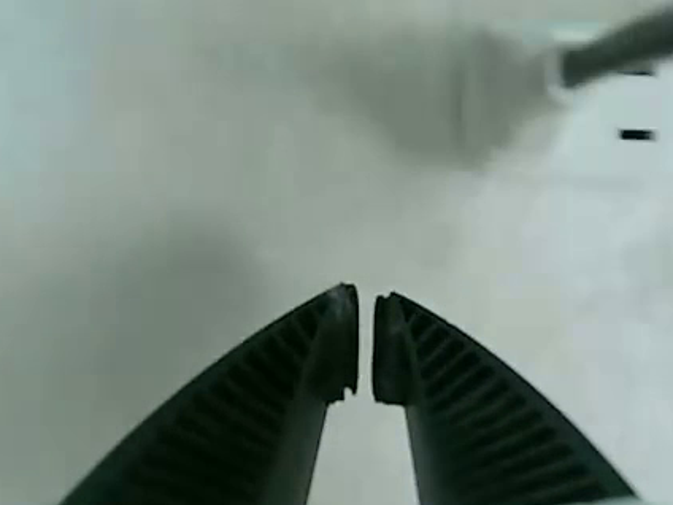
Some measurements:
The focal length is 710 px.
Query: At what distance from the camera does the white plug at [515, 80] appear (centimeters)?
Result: 15cm
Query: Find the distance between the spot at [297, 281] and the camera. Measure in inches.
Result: 6in
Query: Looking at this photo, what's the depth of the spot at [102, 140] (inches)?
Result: 6in
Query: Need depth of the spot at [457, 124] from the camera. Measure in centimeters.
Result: 15cm
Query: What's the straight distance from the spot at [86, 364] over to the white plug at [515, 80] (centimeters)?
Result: 11cm
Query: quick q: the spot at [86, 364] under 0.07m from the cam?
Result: no
